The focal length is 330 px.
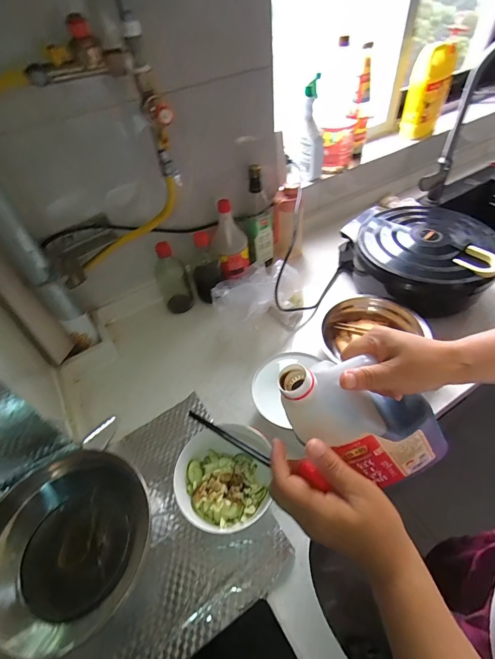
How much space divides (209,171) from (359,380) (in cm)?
66.9

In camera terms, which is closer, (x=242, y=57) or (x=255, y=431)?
(x=255, y=431)

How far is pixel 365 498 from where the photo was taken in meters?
0.271

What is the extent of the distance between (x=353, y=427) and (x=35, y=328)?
0.606 metres

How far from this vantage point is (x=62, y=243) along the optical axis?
65.2 centimetres

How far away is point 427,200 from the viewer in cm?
106.1

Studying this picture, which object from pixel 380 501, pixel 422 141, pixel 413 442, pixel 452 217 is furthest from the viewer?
pixel 422 141

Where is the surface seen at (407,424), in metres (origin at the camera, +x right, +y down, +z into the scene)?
(0.180, 0.107, 0.373)

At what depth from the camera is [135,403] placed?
29.02 inches

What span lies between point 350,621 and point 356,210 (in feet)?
3.387

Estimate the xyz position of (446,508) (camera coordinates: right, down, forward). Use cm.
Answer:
(71.6, 64.3, 119.3)

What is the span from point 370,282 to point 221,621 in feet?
2.299

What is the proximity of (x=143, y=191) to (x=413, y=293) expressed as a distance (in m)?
0.806

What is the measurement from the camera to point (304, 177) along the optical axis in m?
0.935

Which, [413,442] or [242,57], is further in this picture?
[242,57]

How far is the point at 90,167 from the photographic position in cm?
93.6

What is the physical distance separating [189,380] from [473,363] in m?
0.578

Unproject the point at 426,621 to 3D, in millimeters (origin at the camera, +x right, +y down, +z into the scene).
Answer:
(133, 218, 248)

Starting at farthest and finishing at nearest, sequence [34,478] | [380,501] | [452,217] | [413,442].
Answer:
[452,217], [34,478], [413,442], [380,501]

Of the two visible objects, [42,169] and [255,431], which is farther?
[42,169]

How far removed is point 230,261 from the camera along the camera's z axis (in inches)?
31.61

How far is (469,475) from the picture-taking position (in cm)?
119.7

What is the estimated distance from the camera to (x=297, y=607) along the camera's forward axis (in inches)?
17.52
